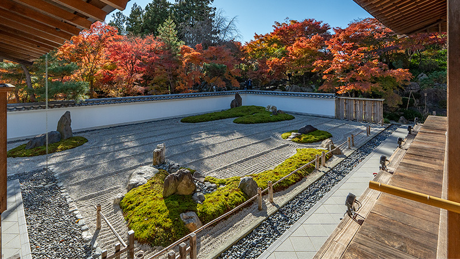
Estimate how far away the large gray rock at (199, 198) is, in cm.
483.6
